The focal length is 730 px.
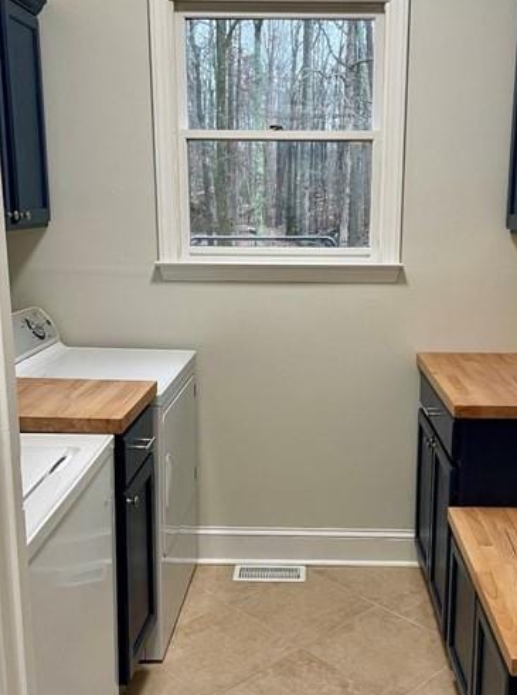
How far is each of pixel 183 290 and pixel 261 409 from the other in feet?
1.91

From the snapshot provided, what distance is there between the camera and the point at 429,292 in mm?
2905

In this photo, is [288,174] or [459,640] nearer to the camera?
[459,640]

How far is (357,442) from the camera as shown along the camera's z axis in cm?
304

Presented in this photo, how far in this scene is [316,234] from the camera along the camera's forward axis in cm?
299

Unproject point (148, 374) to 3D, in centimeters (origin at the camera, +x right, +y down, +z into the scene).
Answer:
(-38, 10, 259)

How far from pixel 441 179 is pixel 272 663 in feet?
6.16

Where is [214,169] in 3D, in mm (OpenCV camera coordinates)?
(-174, -714, 2970)

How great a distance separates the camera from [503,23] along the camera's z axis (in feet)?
8.88

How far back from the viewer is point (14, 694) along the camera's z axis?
1.10 metres

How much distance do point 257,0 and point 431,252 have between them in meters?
1.16

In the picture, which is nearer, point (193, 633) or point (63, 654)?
point (63, 654)

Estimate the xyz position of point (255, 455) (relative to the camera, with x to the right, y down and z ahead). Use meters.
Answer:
(-0.01, 0.45, 3.08)

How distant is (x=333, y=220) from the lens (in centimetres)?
297

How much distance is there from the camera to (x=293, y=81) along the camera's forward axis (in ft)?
9.52

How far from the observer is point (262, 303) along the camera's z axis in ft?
9.72

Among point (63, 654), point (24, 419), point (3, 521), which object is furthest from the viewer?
point (24, 419)

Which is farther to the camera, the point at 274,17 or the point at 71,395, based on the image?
the point at 274,17

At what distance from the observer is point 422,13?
8.95ft

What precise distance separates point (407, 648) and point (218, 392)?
1.22 m

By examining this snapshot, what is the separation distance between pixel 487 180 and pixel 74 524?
80.8 inches

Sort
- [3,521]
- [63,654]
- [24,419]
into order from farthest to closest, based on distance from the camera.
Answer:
[24,419] > [63,654] > [3,521]

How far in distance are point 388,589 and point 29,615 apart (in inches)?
81.0
